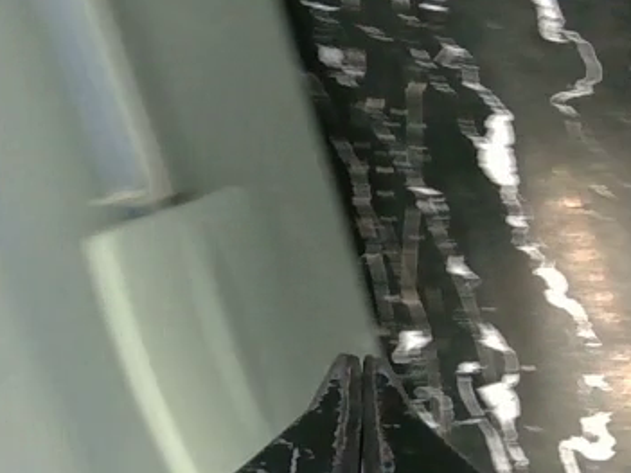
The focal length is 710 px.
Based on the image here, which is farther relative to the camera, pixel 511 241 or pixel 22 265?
pixel 511 241

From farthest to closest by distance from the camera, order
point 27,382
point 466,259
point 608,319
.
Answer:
point 466,259, point 608,319, point 27,382

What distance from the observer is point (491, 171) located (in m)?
0.275

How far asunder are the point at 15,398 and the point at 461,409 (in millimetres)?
191

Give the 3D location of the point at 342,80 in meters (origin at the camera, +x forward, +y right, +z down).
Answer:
(0.306, 0.012, -0.066)

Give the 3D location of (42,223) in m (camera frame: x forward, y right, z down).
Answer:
(0.220, -0.082, -0.003)

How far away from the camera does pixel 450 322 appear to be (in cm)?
30.8

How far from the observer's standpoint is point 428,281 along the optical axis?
0.309m

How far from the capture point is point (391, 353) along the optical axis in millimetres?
334

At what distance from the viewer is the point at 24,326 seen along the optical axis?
218mm

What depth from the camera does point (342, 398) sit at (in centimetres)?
11.4

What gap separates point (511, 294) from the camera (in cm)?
28.4

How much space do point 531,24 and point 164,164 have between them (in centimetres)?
13.6

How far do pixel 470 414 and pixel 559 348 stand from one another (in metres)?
0.060

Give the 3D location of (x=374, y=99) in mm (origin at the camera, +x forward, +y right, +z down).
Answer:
(299, 25, -57)

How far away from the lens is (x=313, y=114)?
1.052ft

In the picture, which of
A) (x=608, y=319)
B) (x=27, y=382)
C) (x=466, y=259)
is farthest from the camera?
(x=466, y=259)

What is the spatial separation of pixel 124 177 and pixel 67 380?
65 millimetres

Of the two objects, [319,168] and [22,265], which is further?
[319,168]

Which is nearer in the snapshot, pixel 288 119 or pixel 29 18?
pixel 29 18

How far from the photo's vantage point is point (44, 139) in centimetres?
22.0

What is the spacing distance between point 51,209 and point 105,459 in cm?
7.9

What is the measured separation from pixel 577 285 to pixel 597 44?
0.089 metres
